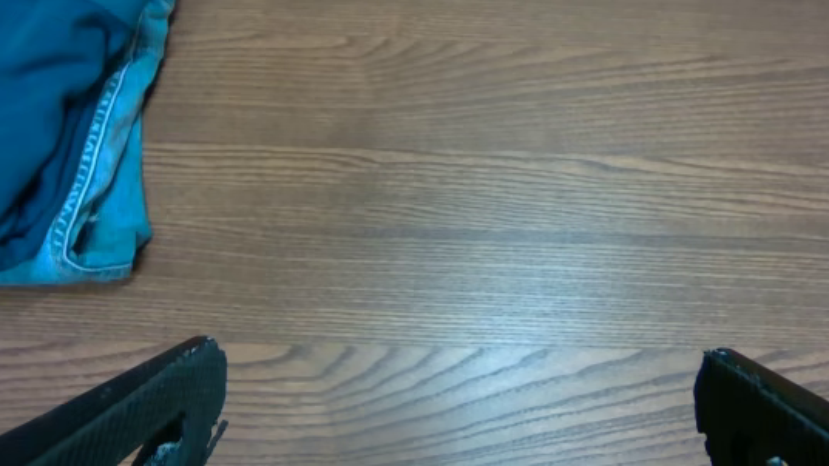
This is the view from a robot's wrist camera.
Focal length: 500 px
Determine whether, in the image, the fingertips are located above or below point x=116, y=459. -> The fingertips appear above point x=116, y=459 in the image.
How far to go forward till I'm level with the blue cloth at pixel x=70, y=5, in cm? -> 30.2 cm ahead.
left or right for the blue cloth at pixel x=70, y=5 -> For the blue cloth at pixel x=70, y=5, it's left.
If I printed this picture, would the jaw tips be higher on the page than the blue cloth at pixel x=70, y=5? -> No.
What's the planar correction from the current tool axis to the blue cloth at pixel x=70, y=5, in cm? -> Shift 28.0 cm to the left and 3.5 cm up.
